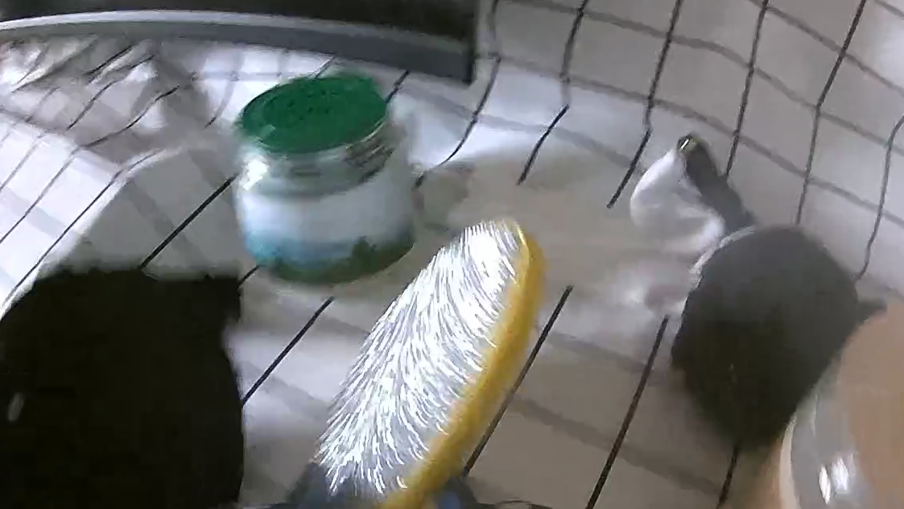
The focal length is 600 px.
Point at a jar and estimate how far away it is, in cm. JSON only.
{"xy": [327, 188], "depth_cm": 23.4}
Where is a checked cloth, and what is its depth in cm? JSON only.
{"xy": [774, 35], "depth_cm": 22.5}
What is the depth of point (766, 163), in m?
0.243
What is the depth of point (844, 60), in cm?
20.6
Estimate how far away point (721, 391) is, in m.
0.190
